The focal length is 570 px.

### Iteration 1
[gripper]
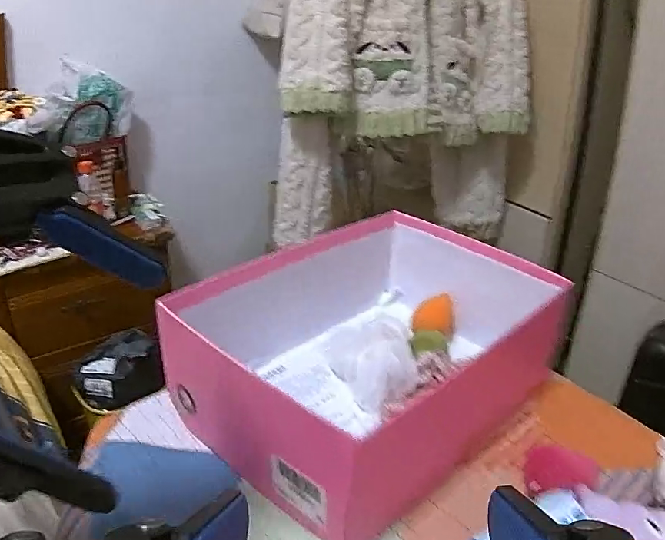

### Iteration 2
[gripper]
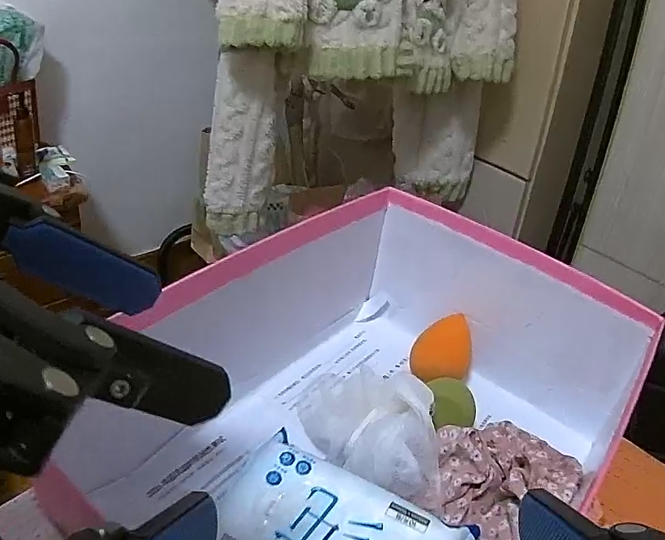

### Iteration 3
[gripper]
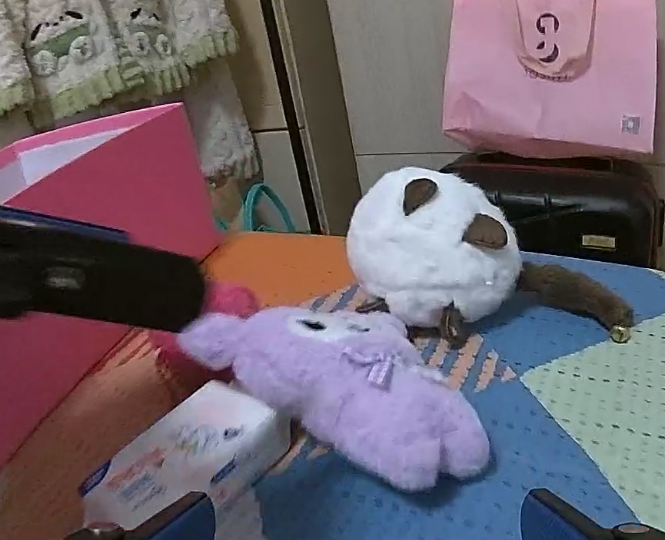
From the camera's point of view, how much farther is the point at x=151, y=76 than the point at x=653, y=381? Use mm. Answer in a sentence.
I'd say 840 millimetres.
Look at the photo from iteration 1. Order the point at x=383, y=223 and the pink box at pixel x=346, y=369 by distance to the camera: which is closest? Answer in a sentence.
I'd say the pink box at pixel x=346, y=369.
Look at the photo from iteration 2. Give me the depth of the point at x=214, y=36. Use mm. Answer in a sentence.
It's 1419 millimetres away.
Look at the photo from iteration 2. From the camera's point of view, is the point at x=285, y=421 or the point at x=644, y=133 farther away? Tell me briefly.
The point at x=644, y=133.
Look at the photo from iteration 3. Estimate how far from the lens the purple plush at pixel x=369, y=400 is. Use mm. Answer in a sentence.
That's 179 millimetres.
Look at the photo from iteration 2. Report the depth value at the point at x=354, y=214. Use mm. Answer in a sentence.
It's 374 millimetres away.
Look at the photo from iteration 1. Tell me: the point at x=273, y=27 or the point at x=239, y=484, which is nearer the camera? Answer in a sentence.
Pretty sure it's the point at x=239, y=484.
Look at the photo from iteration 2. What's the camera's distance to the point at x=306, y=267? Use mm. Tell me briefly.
Roughly 355 millimetres.
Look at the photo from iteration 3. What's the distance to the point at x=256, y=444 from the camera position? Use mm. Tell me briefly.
205 millimetres, roughly.
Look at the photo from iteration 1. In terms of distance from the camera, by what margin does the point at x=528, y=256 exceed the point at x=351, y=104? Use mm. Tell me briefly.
About 310 millimetres further away.
